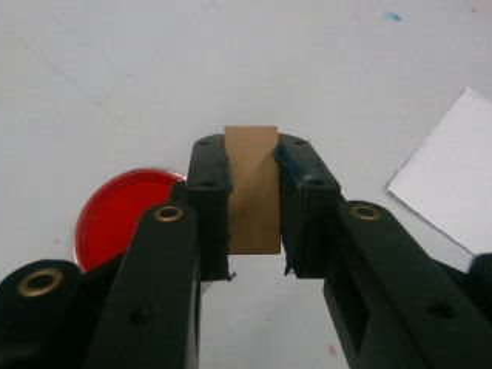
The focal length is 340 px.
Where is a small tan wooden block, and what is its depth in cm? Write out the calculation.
Location: (250, 141)
Opposite edges: (251, 126), (254, 253)
Size in the image = sqrt((254 - 251)^2 + (253 - 126)^2) = 127 px
Physical size ≈ 4.0 cm
Depth = focal length * physical size / size in the image = 340 * 4.0 / 127 = 10.7 cm
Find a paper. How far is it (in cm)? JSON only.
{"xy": [477, 179], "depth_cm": 20.4}
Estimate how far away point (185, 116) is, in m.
0.23
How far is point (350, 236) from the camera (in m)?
0.07
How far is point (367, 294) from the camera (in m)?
0.06
